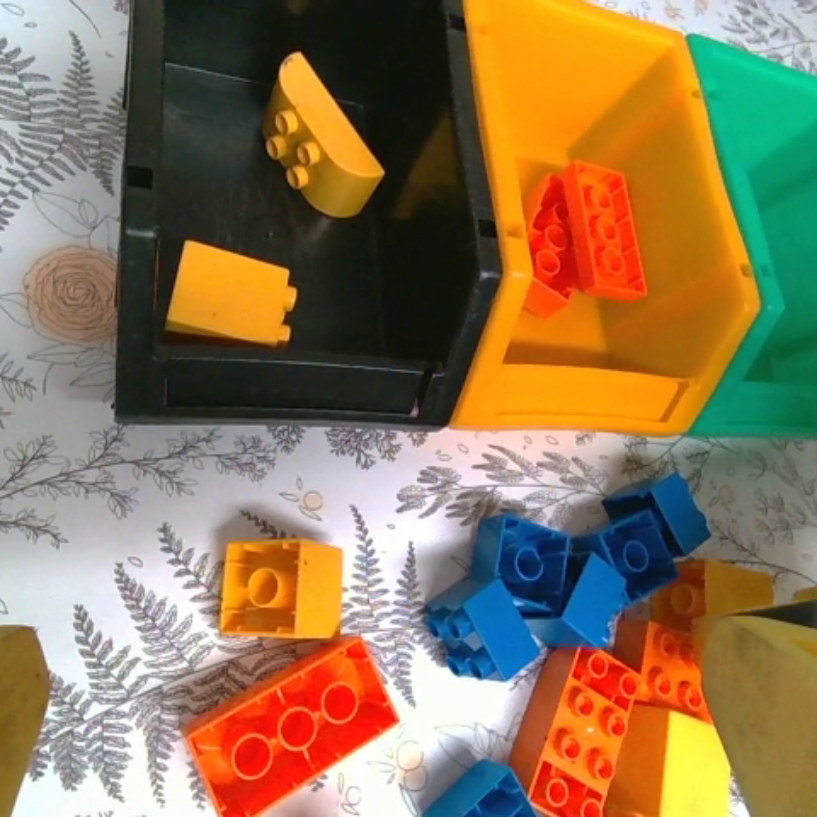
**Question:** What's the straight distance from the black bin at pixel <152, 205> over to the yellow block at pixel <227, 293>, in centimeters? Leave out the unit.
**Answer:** 5.3

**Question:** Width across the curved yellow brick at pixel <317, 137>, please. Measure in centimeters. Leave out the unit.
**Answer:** 3.6

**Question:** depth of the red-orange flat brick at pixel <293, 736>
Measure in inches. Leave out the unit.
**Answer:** 8.3

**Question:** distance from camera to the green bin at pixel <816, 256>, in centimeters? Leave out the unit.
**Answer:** 35.5

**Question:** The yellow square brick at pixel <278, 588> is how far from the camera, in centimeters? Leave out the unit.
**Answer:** 21.9

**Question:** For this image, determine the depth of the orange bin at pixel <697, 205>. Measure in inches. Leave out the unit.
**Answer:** 11.2

